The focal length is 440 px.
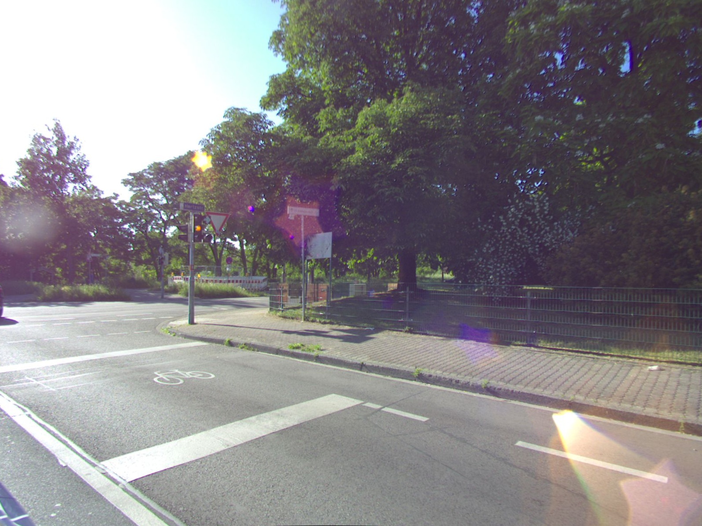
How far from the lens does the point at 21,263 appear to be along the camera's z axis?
160ft

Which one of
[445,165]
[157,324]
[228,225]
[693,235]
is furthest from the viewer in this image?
[228,225]

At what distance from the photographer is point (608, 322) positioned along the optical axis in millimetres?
8505

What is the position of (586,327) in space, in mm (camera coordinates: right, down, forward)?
(4359, 1169, 8348)

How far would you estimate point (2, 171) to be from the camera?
3515 cm

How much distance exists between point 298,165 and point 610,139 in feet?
28.4

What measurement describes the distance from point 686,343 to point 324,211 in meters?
9.74

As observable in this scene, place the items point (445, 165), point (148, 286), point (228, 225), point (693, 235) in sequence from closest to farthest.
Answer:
point (693, 235) → point (445, 165) → point (228, 225) → point (148, 286)

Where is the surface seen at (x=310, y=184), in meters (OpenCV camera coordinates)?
(-1.21, -2.30, 13.10)

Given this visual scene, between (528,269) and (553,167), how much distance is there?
270 cm

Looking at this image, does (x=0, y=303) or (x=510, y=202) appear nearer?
(x=510, y=202)

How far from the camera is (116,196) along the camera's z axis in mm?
50526

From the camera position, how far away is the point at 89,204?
135 ft

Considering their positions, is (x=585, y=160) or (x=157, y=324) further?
(x=585, y=160)

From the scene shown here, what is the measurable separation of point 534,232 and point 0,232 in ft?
157

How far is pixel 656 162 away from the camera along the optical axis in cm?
1206

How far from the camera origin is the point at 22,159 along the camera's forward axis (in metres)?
37.9

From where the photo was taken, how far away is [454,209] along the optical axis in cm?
1203

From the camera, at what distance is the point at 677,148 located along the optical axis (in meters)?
10.9

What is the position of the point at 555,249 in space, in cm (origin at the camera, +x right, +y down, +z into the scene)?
(472, -31, 1037)

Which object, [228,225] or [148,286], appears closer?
[228,225]

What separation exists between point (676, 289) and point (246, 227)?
14188mm

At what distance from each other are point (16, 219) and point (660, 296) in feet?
153
